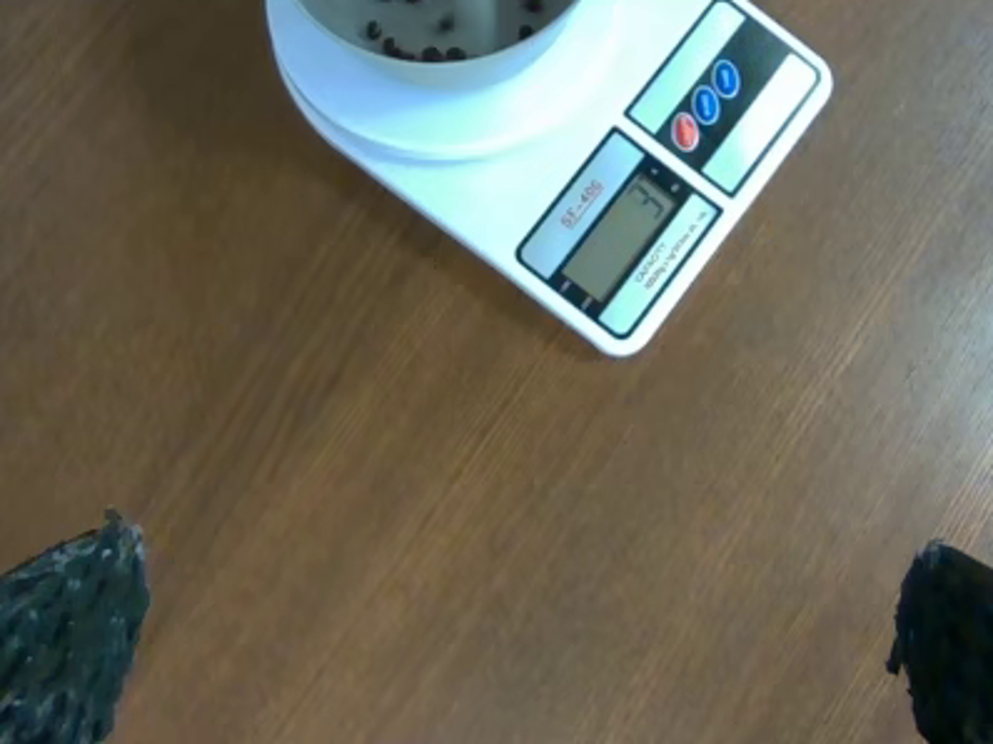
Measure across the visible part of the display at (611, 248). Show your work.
True size ≈ 5.1 cm
Endpoints: (582, 286), (658, 188)
Apparent size = √((658 − 582)² + (286 − 188)²) = 124 px
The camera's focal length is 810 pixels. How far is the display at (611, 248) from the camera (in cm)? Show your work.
Depth = focal length × true size ÷ apparent size = 810 × 5.1 ÷ 124 = 33.3 cm
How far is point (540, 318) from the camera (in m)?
0.335
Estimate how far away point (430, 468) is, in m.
0.324
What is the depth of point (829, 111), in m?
0.349
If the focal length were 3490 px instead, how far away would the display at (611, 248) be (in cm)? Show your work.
Depth = focal length × true size ÷ apparent size = 3490 × 5.1 ÷ 124 = 143.5 cm
